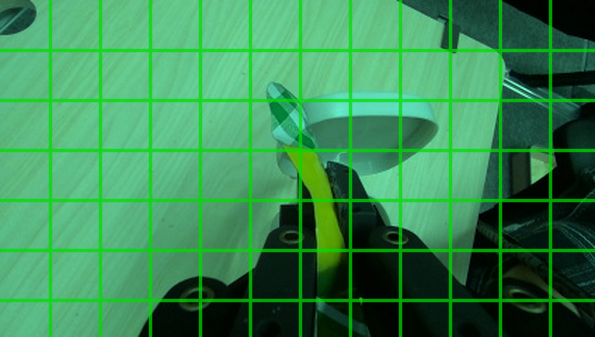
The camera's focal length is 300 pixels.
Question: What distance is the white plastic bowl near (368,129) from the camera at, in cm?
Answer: 14.8 centimeters.

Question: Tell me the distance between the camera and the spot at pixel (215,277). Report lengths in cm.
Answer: 25.7 centimeters.

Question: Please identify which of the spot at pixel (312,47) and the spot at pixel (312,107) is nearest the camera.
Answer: The spot at pixel (312,107).

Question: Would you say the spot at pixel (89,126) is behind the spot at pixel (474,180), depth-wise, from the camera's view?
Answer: No.

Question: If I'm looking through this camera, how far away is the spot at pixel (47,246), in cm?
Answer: 24.2 centimeters.

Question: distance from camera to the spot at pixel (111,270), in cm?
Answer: 24.5 centimeters.

